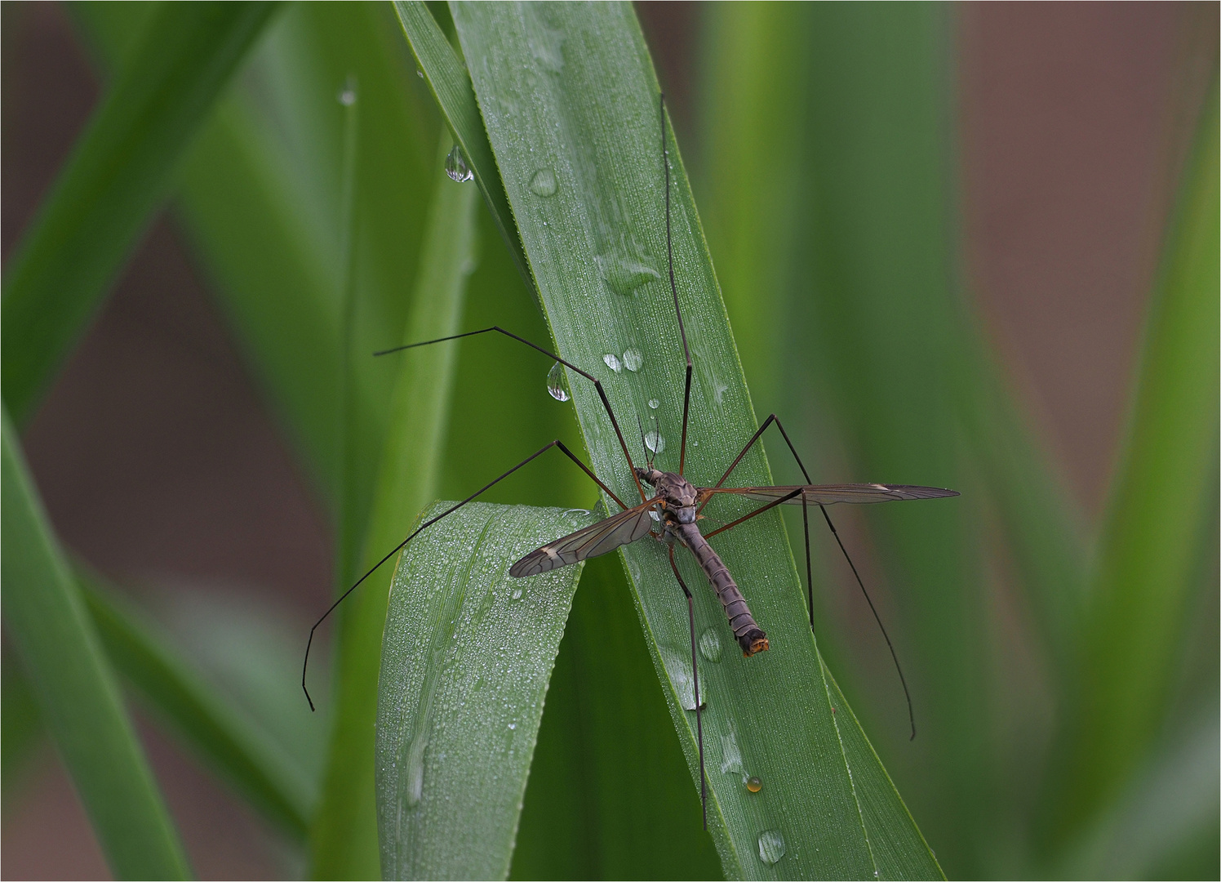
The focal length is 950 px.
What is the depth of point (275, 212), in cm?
10.7
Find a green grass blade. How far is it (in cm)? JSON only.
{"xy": [392, 525], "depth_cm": 8.2}
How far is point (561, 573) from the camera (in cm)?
7.0
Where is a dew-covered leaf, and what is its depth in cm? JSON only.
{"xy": [464, 685], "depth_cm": 6.5}
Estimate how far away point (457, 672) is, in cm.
6.6
